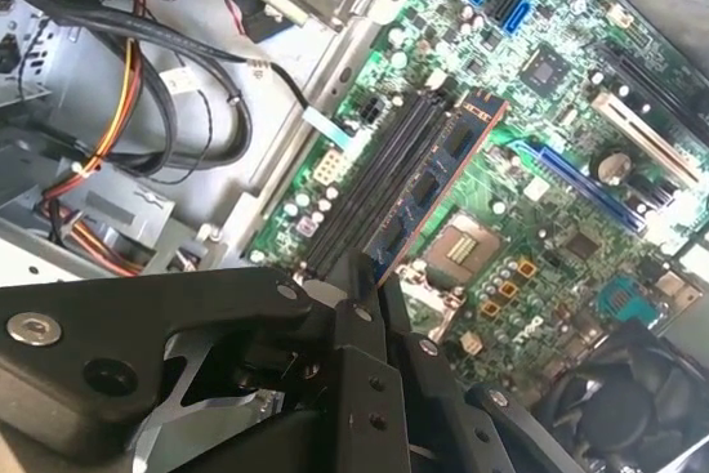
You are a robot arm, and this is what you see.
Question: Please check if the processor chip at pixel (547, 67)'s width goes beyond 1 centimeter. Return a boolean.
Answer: True

